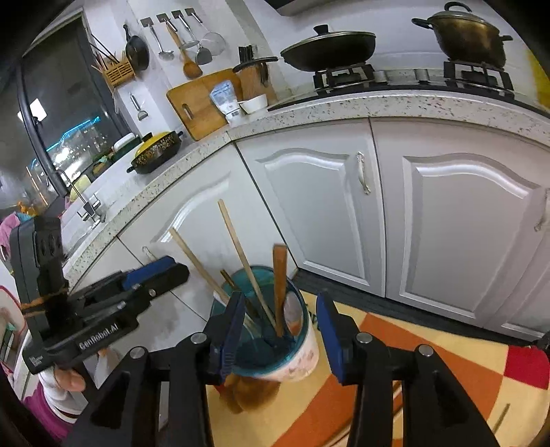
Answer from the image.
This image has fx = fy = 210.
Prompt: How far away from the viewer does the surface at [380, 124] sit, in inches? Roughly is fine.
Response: approx. 13in

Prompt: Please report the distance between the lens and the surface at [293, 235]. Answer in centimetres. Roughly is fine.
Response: approx. 87cm

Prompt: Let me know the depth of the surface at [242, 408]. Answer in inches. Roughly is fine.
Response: approx. 10in

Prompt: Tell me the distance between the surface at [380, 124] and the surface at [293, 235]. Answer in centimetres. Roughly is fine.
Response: approx. 59cm

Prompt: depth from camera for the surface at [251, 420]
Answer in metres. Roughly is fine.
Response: approx. 0.23m

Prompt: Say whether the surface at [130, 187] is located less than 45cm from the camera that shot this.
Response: no

